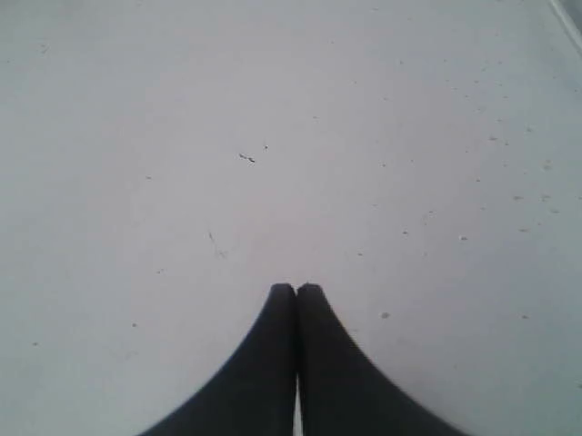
Q1. Range to point (x=209, y=248)? Reply in plain English.
A1. Point (x=209, y=248) sits about 27.0 cm away.

Q2. Range to point (x=321, y=191)? Reply in plain English.
A2. Point (x=321, y=191) sits about 29.4 cm away.

Q3. Range to point (x=127, y=401)? Reply in plain English.
A3. Point (x=127, y=401) sits about 21.7 cm away.

Q4. Range to point (x=316, y=355)? Reply in plain English.
A4. Point (x=316, y=355) sits about 8.2 cm away.

Q5. Range to point (x=576, y=113)? Reply in plain English.
A5. Point (x=576, y=113) sits about 33.2 cm away.

Q6. Range to point (x=59, y=139)? Reply in plain English.
A6. Point (x=59, y=139) sits about 34.2 cm away.

Q7. From the camera, how far is point (x=68, y=302)? Reply in plain English.
A7. Approximately 25.2 cm.

Q8. Between point (x=68, y=302) and point (x=59, y=139), what's the distance? Reply in plain English.
A8. Somewhere around 14.5 cm.

